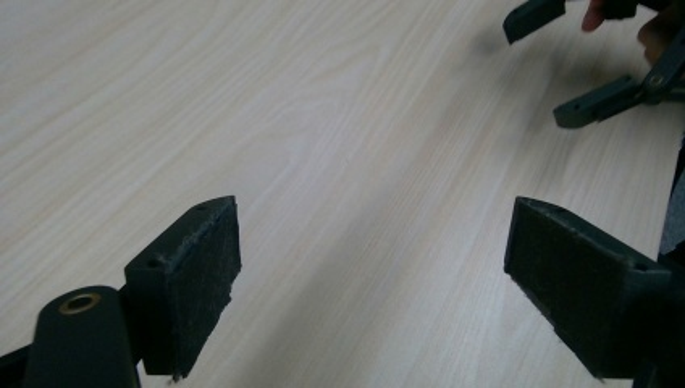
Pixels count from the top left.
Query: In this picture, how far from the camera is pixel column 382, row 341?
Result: 18.1 cm
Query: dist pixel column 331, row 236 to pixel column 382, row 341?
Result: 6.3 cm
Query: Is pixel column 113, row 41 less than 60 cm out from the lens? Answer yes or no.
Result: yes
